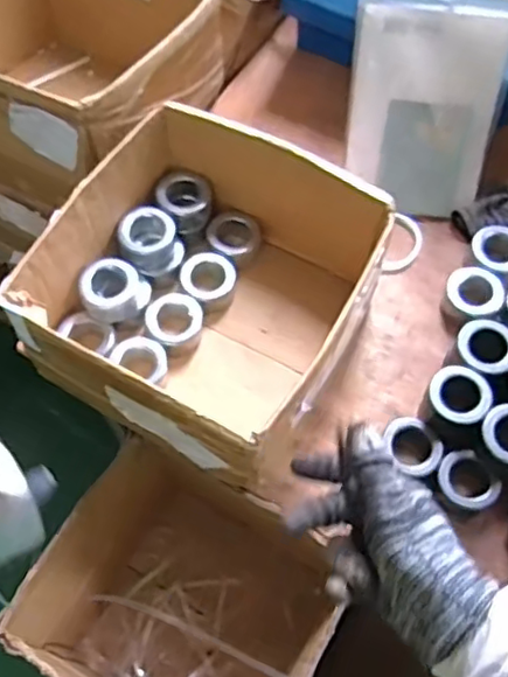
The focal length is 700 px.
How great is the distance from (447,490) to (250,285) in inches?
13.68

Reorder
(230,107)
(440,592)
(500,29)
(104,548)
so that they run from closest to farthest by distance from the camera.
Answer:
(440,592), (500,29), (104,548), (230,107)

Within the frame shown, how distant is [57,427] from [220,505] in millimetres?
590

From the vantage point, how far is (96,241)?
84.3 centimetres

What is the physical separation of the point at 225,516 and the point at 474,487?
0.420 metres

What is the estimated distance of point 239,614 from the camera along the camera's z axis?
1.016 metres

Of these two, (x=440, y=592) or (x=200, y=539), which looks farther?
(x=200, y=539)

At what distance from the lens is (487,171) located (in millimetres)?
973

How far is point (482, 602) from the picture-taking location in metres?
0.348

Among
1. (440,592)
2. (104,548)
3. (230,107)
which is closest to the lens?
(440,592)

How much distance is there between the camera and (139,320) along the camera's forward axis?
859 millimetres

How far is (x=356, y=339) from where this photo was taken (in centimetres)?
87.8

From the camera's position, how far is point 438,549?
37.0cm

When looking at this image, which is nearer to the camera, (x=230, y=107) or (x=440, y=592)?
(x=440, y=592)

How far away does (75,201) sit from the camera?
76.9 cm

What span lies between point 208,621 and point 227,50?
2.680 feet

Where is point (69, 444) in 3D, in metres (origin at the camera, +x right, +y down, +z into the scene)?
(-0.407, 0.233, 1.519)

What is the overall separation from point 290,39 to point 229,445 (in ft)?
2.356

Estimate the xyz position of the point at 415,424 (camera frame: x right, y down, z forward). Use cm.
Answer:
(18.0, 9.6, 78.7)

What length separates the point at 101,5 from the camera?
1.083 m

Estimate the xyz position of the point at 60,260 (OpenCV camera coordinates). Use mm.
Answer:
(-217, -87, 782)

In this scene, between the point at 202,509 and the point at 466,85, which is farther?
the point at 202,509

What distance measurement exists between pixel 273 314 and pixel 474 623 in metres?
0.575
